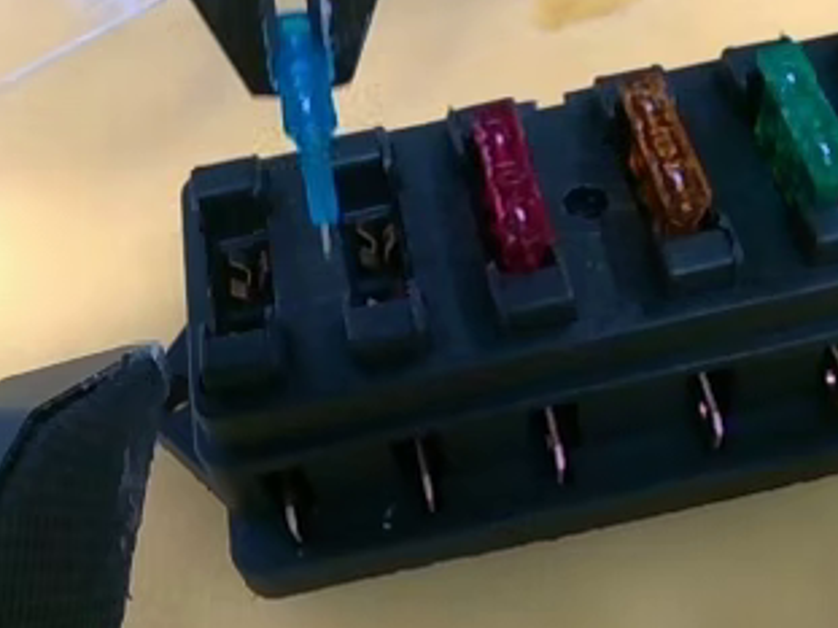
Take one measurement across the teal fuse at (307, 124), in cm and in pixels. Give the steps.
Real size: about 2.7 cm
Endpoints: (296, 11), (318, 233)
Apparent size = sqrt((318 - 296)^2 + (233 - 11)^2) = 223 px
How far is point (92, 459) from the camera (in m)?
0.082
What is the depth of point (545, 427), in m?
0.125
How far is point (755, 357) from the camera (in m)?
0.120
